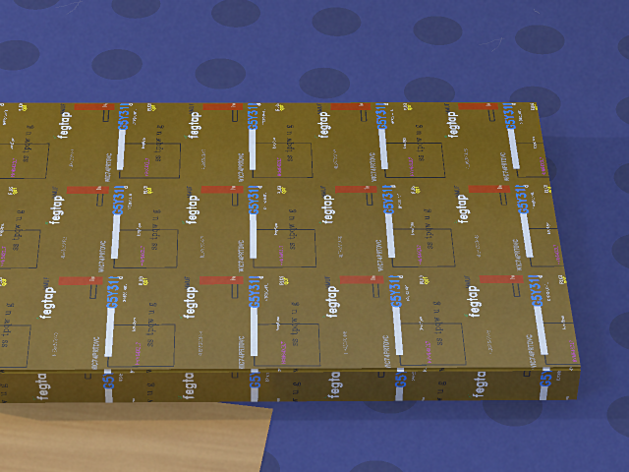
Tell which is farther away: the spot at (13, 321) or the spot at (502, 38).
[A] the spot at (502, 38)
[B] the spot at (13, 321)
A
Find the depth of the spot at (154, 379).
[A] 1798 mm
[B] 1220 mm
[C] 827 mm
[D] 2652 mm
C
Is it more than 2000 mm from the camera to the spot at (393, 137)?
[A] No
[B] Yes
A
How far does the camera sit from the spot at (360, 217)?
[A] 1521 mm
[B] 893 mm
B
How far off is the spot at (483, 335) from whoever took this picture?
[A] 386 mm
[B] 842 mm
B
From this vantage point, how far off is the spot at (134, 395)?
[A] 833 mm
[B] 5079 mm
[C] 2780 mm
[D] 1521 mm
A
